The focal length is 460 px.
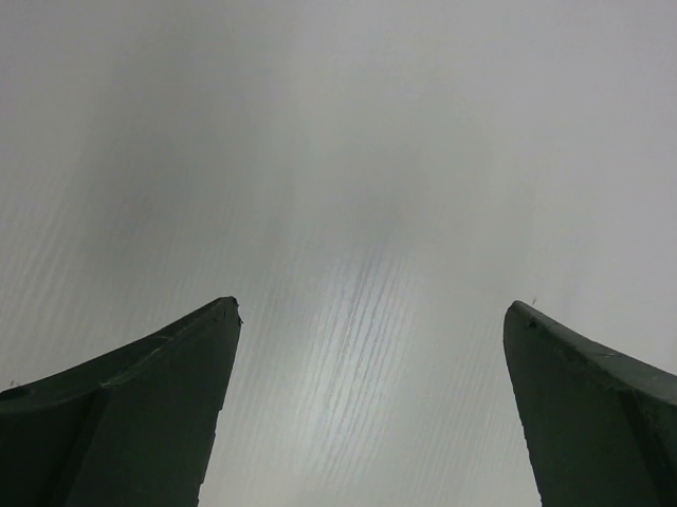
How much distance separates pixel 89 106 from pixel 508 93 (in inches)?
9.24

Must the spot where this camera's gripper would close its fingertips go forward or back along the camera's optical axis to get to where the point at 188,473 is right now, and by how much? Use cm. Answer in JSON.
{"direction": "back", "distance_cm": 3.5}

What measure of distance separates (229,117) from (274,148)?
27 millimetres

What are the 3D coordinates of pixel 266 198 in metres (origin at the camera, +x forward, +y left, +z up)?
(0.242, 0.038, 0.029)

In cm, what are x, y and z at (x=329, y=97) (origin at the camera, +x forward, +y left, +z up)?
(24.9, 0.5, 8.5)

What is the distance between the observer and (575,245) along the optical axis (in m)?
0.305

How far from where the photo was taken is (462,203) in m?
0.277

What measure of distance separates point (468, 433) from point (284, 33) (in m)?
0.261

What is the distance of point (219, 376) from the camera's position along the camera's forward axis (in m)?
0.136

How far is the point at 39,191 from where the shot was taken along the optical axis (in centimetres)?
21.2

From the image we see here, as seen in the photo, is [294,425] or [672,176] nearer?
[294,425]

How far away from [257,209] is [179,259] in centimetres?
4.6

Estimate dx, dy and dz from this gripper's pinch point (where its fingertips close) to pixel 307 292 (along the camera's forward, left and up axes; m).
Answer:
(0.102, 0.026, -0.002)

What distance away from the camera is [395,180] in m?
0.263

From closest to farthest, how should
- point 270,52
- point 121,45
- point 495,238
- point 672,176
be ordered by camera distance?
1. point 121,45
2. point 270,52
3. point 495,238
4. point 672,176

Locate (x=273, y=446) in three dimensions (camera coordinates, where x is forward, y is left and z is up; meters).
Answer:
(0.250, 0.035, -0.105)

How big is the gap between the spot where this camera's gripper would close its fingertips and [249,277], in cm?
10.8

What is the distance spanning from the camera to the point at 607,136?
310 mm

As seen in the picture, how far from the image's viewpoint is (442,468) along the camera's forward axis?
283 mm

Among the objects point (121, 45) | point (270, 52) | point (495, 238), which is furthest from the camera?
point (495, 238)

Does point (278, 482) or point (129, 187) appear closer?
point (129, 187)

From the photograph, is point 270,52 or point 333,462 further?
point 333,462

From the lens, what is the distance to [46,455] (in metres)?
0.066

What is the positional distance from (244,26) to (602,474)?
239mm

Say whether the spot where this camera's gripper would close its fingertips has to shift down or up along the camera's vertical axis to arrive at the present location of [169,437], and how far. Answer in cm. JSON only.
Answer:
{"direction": "down", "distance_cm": 2.2}

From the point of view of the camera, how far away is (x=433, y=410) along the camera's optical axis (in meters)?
0.279

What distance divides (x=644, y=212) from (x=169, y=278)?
1.074ft
